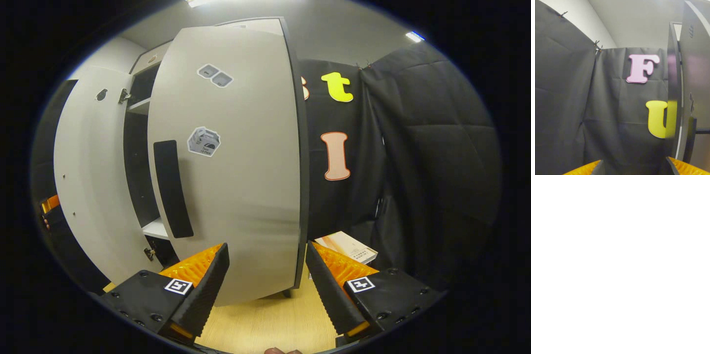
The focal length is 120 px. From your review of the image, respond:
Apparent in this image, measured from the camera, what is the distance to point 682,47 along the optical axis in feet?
1.263

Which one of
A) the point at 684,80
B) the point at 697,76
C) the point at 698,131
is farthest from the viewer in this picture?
the point at 684,80

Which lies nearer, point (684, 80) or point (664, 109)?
point (684, 80)

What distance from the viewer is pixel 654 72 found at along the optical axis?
104.5cm

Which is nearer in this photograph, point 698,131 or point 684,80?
point 698,131

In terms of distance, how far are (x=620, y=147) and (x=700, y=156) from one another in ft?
2.754

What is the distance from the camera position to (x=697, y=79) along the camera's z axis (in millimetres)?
232

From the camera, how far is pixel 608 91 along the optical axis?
40.98 inches

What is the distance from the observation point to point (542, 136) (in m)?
0.500

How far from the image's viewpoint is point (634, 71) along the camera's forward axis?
109.2 centimetres

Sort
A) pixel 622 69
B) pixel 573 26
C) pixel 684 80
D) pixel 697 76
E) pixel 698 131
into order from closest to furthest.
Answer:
pixel 698 131 < pixel 697 76 < pixel 684 80 < pixel 573 26 < pixel 622 69

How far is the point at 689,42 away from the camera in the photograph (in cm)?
27.7

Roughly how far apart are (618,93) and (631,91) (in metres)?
0.124

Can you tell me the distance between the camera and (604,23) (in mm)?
2091

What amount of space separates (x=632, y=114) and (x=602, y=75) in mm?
525

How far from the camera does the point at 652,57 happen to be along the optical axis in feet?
3.626

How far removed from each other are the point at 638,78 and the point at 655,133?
0.581 metres

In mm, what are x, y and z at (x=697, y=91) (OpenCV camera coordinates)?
(174, 6, 229)

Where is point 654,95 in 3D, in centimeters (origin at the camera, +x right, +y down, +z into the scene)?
(28.1, 7.8, 96.8)

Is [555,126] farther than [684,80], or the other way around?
[555,126]

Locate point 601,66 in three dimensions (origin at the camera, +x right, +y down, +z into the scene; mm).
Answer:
(-221, -258, 1167)

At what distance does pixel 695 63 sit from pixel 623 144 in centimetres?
87.5

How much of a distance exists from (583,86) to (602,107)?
27.1cm
